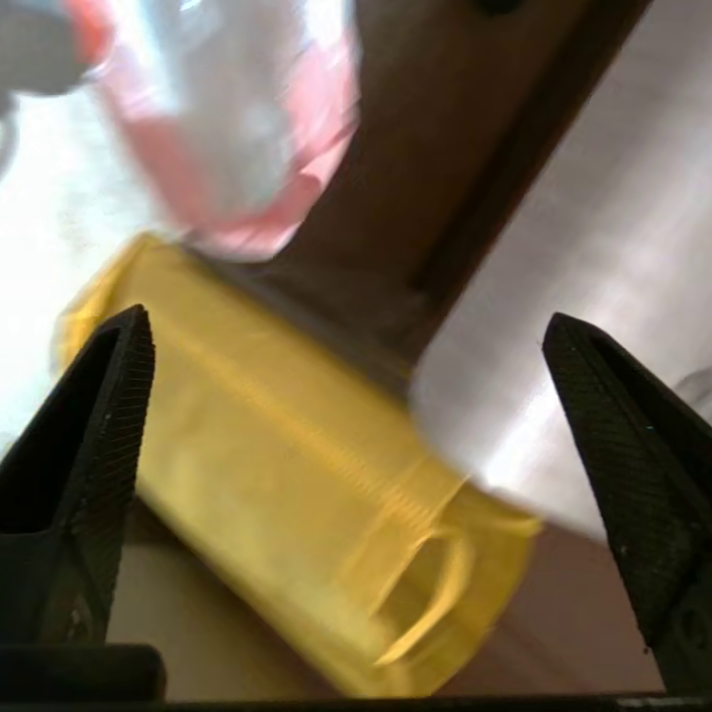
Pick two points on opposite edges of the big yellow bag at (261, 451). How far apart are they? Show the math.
Real size ≈ 44.9 cm
Endpoints: (79, 294), (483, 642)
Apparent size = √((483 − 79)² + (642 − 294)²) = 533 px
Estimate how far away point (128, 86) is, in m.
0.217
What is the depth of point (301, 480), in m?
0.361
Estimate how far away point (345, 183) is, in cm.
67.0
